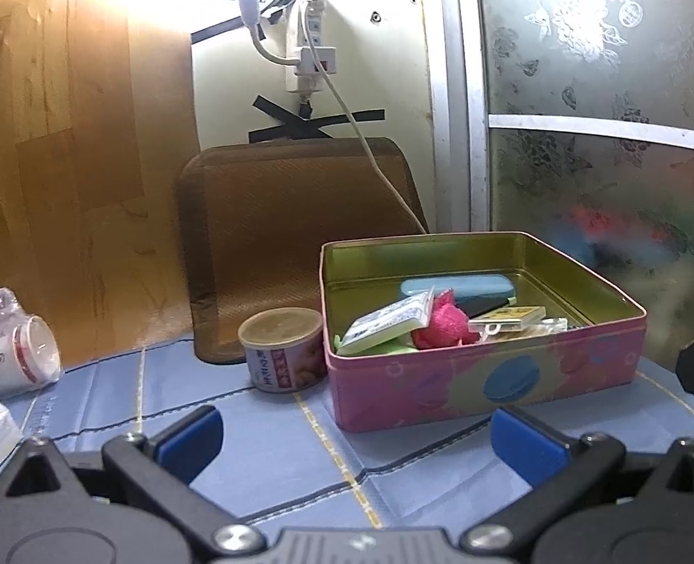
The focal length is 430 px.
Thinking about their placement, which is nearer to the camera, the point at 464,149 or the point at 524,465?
the point at 524,465

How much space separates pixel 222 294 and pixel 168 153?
8.54 inches

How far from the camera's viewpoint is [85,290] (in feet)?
1.751

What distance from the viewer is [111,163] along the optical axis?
0.509 meters

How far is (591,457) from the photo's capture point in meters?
0.076

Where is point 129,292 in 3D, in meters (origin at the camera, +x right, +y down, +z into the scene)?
(-0.315, 0.011, 0.565)

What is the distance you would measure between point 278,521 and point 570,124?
0.611 metres

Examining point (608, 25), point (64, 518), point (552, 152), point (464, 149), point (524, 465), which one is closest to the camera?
point (64, 518)

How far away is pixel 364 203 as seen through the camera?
64.2cm

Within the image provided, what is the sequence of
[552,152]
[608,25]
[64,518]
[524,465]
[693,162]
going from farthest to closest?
[552,152]
[608,25]
[693,162]
[524,465]
[64,518]

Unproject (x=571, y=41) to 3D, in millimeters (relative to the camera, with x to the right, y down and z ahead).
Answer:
(315, -353, 485)

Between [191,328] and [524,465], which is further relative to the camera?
[191,328]

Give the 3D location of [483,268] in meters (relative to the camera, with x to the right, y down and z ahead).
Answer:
(0.203, -0.022, 0.618)

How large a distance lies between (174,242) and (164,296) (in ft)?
0.259

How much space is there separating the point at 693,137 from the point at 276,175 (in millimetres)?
561

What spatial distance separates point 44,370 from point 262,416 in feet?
1.023

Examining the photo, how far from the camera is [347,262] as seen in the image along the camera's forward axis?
593 mm

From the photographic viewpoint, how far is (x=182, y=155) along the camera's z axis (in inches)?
21.85

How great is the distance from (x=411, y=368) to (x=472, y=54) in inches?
23.51

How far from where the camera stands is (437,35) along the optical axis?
658mm

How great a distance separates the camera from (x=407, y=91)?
2.285 ft

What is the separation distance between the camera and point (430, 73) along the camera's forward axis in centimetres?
70.2

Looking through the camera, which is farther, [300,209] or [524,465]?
[300,209]
